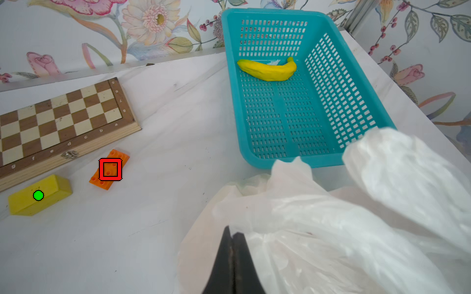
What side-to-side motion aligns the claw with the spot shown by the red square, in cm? Left 21.6 centimetres
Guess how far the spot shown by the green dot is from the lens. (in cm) Approx. 24.8 centimetres
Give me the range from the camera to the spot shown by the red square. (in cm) Approx. 29.4 centimetres
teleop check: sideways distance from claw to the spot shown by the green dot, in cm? Left 29.1 centimetres
